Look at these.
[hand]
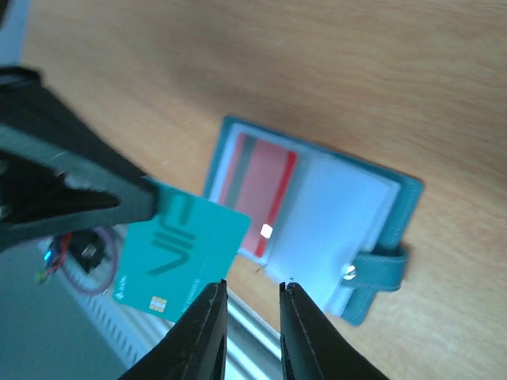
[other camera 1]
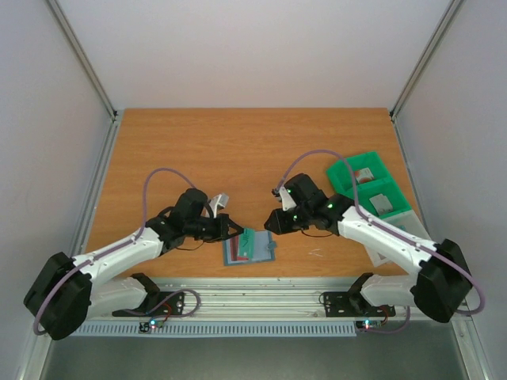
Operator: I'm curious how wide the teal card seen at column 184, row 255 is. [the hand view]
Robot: 0.054 m.
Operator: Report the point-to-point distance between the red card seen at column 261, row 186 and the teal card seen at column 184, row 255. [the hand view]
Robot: 0.097 m.
